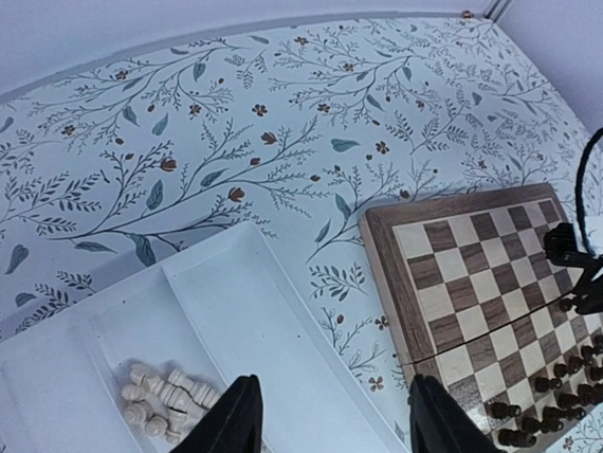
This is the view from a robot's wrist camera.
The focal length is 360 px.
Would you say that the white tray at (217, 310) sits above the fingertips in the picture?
yes
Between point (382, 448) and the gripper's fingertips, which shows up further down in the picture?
point (382, 448)
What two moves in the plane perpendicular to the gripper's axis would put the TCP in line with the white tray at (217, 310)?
9.6 cm left, 10.2 cm down
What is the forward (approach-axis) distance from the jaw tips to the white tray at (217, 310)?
about 14.8 cm
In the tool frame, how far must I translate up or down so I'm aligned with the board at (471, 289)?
11.8 cm down
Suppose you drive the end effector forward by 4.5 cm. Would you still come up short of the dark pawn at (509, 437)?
yes
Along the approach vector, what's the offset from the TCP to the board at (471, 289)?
about 19.4 cm
